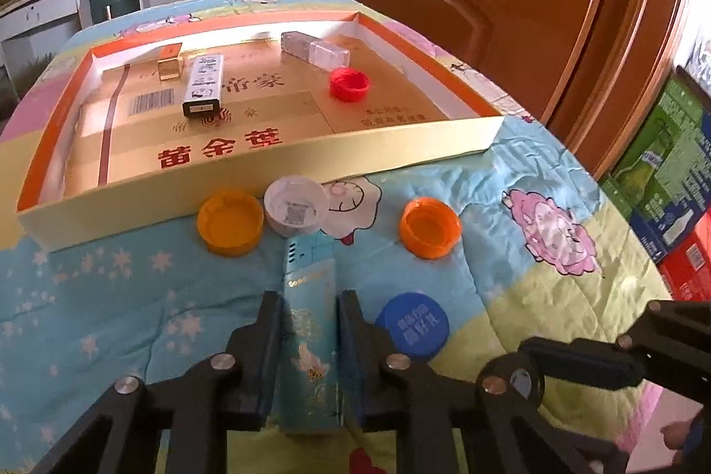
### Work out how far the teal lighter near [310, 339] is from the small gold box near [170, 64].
23.2 cm.

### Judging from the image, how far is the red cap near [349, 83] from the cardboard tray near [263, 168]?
13.1 cm.

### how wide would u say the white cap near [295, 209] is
3.1 cm.

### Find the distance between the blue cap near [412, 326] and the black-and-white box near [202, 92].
18.5 cm.

